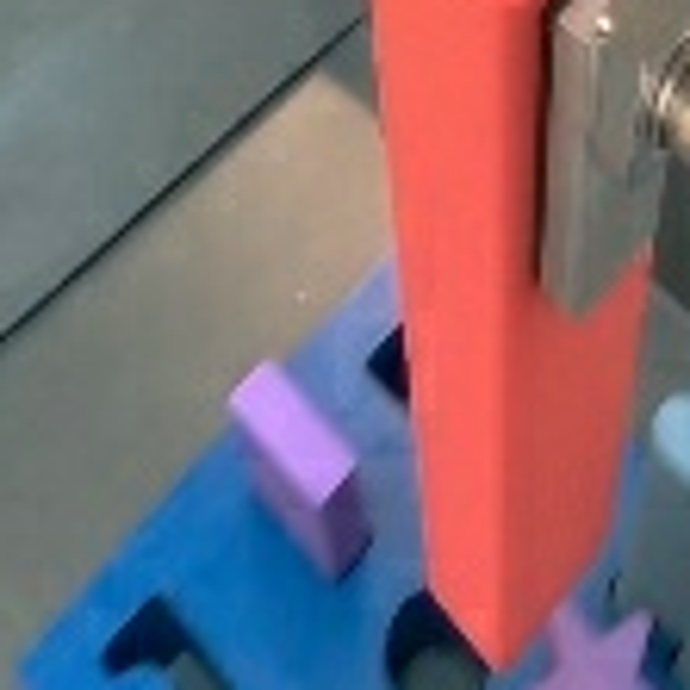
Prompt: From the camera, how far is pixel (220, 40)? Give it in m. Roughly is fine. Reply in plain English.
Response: From the lens, pixel (220, 40) is about 0.57 m away.

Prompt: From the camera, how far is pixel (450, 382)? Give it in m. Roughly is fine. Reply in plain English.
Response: From the lens, pixel (450, 382) is about 0.17 m away.

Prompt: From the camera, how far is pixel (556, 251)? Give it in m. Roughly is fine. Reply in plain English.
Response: From the lens, pixel (556, 251) is about 0.13 m away.

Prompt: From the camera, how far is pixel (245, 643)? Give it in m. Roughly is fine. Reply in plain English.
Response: From the lens, pixel (245, 643) is about 0.39 m away.

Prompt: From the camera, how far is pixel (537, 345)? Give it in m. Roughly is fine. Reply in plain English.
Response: From the lens, pixel (537, 345) is about 0.15 m away.

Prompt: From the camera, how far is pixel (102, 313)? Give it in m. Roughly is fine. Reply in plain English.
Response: From the lens, pixel (102, 313) is about 0.53 m away.

